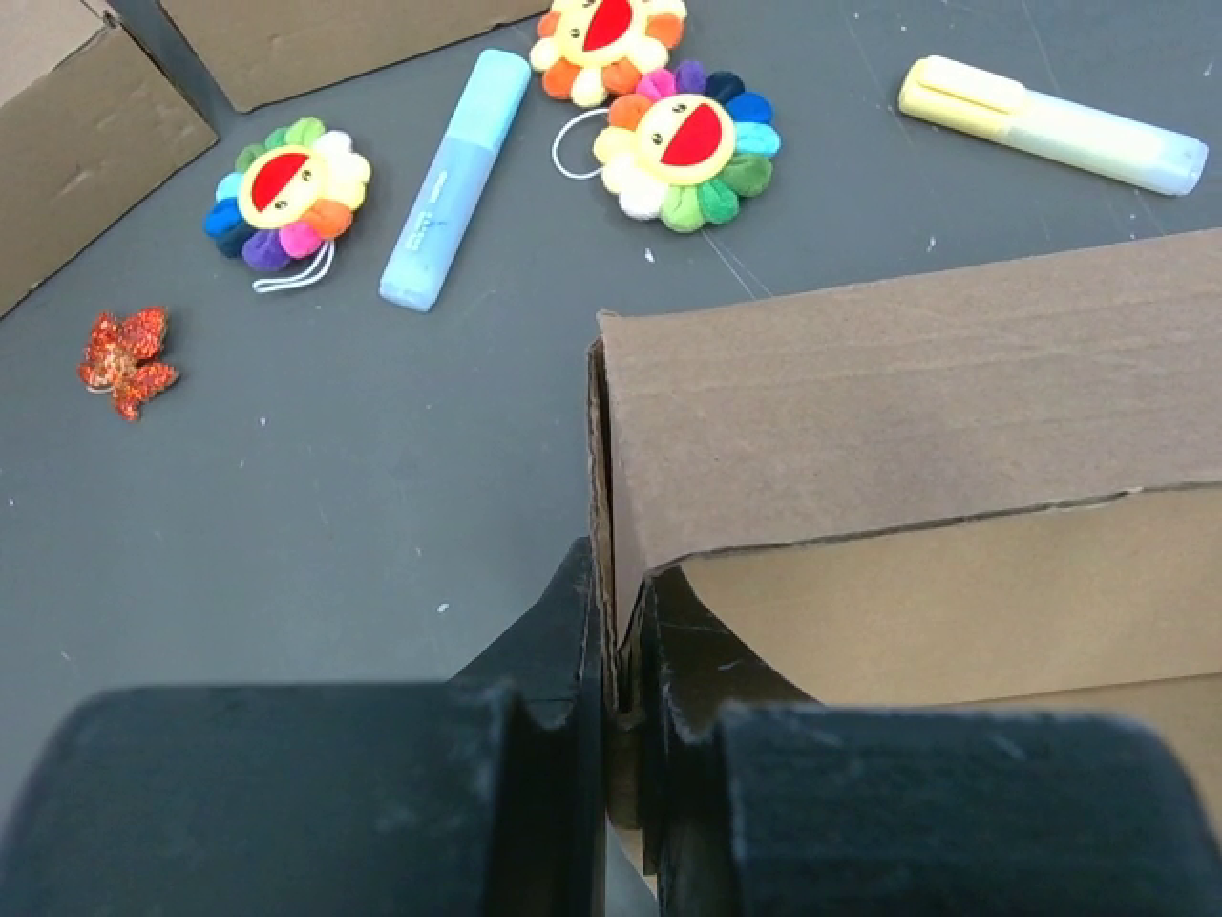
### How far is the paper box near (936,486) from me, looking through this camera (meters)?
It's about 0.088 meters away.

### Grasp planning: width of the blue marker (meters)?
The blue marker: about 0.023 meters.

